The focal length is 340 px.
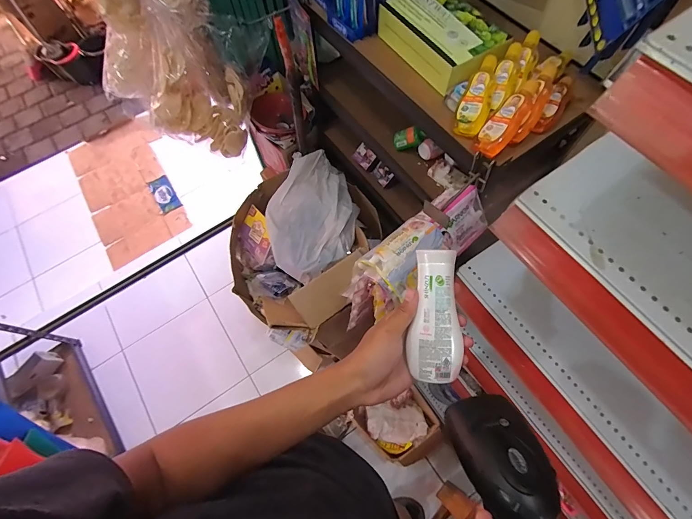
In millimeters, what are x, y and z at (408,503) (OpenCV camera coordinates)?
(221, 858, 1174)

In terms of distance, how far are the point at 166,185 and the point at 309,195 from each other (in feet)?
4.79

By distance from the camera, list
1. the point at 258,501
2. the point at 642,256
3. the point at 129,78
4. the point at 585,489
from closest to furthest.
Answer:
the point at 258,501, the point at 642,256, the point at 585,489, the point at 129,78

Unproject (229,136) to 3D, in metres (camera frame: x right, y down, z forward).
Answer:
(-0.352, -0.371, 1.015)

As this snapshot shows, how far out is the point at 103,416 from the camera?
1.36 m

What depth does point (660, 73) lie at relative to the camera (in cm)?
21.1

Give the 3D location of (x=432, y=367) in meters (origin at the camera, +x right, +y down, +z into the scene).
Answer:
(0.089, 0.111, 0.343)

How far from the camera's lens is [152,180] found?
207.0 cm

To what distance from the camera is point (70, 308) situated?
1.53 metres

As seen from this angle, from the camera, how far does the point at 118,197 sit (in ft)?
6.62

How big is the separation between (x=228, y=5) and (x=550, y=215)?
3.229ft

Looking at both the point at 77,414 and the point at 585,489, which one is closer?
the point at 585,489

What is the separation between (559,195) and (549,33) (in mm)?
479

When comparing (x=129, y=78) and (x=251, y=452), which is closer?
(x=251, y=452)

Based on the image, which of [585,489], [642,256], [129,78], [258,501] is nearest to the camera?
[258,501]

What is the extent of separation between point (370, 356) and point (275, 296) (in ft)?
2.18

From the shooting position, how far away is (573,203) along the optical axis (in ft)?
1.23

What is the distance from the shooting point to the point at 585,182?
1.253 ft

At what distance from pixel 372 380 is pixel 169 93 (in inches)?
37.92

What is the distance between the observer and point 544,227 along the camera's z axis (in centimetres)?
36.8

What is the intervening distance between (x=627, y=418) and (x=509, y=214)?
378 mm

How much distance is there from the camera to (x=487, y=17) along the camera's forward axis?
2.398 feet

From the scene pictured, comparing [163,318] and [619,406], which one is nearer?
[619,406]
